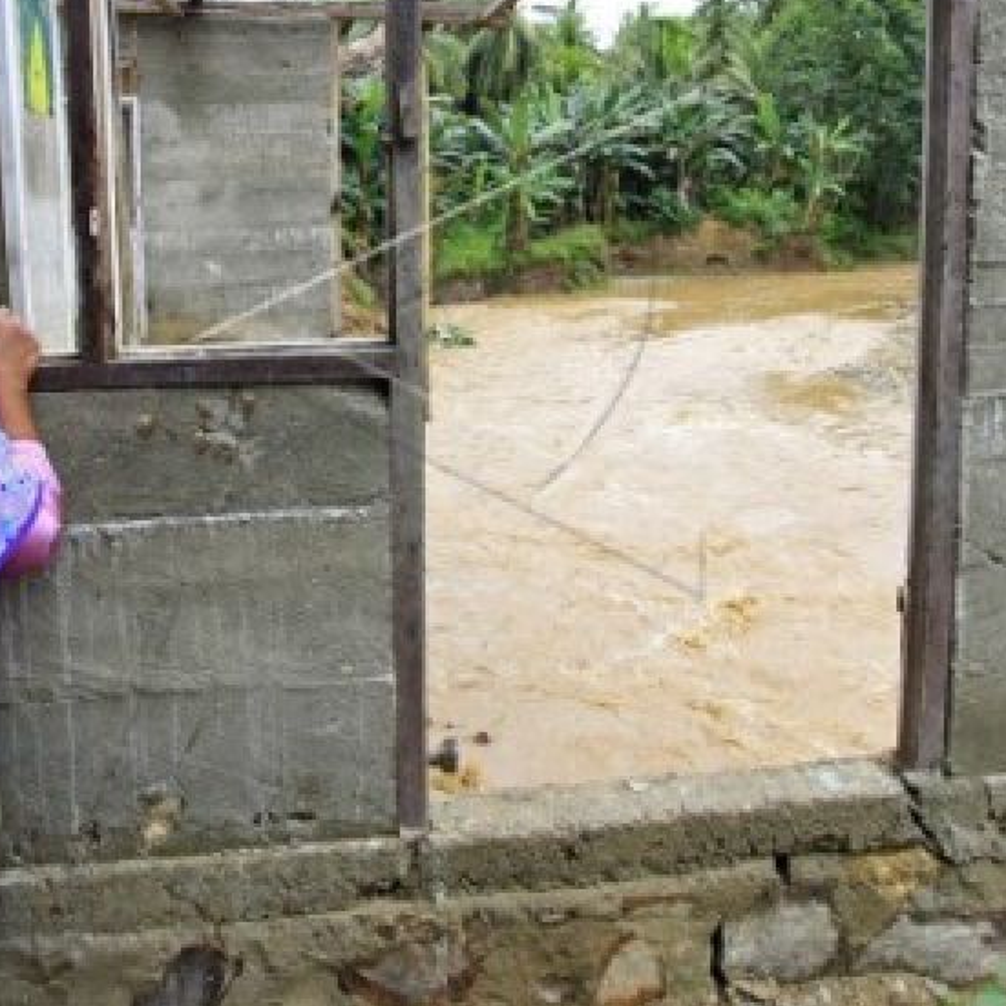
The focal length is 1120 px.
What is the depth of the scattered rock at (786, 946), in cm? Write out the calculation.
Endpoints: (718, 940), (839, 940)
Actual size ≈ 26.8 cm
Size in the image = 839 - 718 = 121 px
Depth = focal length · actual size / size in the image = 1120 · 26.8 / 121 = 248.1 cm
